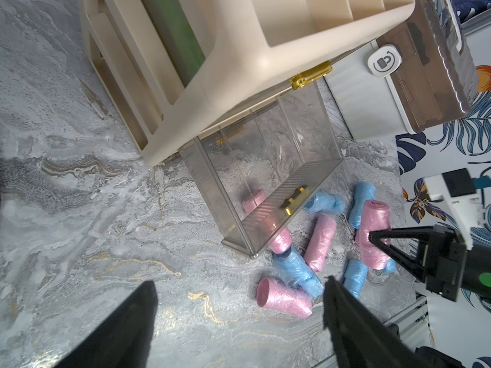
**How much approach distance remains between the fingertips and the beige organizer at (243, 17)? Round it.**
3 cm

**For the gripper to line up with the beige organizer, what vertical move in the end effector's frame is needed? Round it.**
up by 10 cm

